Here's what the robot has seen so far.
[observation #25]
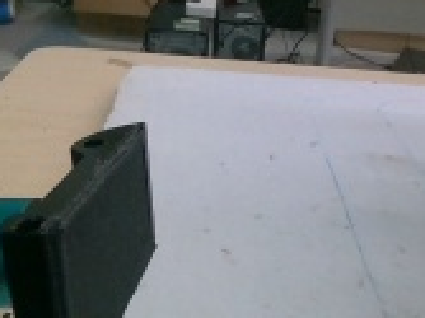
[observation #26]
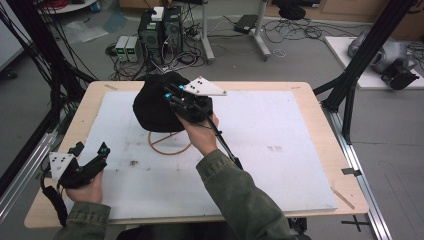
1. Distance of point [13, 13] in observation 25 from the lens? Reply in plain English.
Its depth is about 2798 mm.
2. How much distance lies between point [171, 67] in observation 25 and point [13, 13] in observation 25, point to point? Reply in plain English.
Best guess: 2585 mm.
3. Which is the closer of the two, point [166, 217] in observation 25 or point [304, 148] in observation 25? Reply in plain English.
Point [166, 217] in observation 25 is closer to the camera.
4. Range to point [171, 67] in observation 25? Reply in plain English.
I'd say 465 mm.
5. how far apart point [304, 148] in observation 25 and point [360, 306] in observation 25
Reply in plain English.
Approximately 134 mm.
